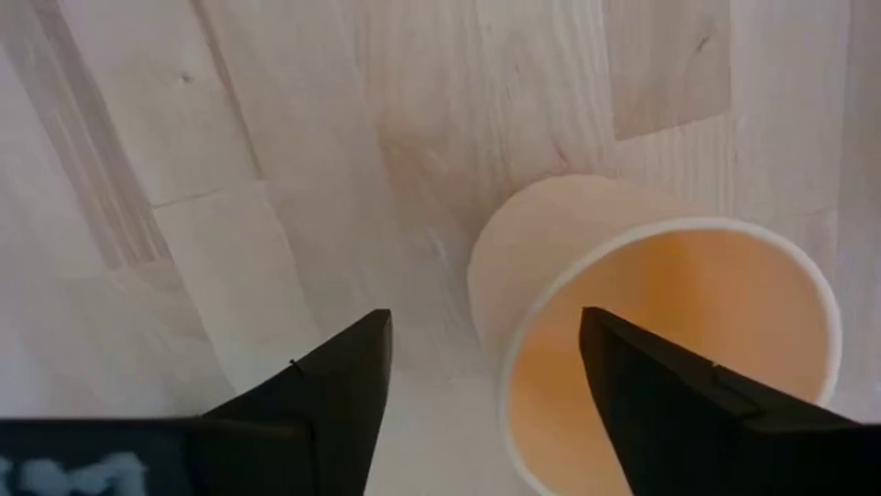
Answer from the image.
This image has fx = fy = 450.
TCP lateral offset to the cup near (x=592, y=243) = right by 0.02 m
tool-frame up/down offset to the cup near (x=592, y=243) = up by 0.02 m
